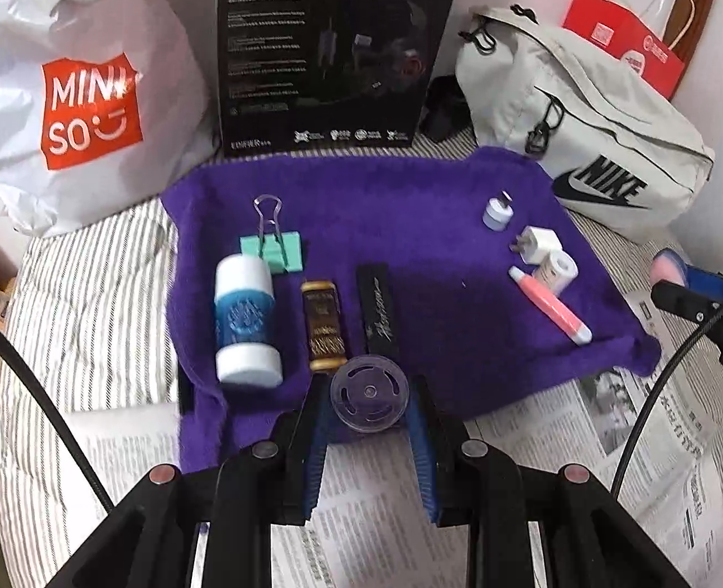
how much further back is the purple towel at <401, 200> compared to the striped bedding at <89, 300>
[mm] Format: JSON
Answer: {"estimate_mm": 92}
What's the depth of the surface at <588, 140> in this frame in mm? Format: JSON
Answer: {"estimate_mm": 275}
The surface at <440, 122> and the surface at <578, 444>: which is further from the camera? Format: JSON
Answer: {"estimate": "surface at <440, 122>"}
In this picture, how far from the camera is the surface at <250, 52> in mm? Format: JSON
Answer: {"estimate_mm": 228}
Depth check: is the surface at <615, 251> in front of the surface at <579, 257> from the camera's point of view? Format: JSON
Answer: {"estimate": false}
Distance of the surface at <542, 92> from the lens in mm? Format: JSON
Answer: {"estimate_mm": 261}
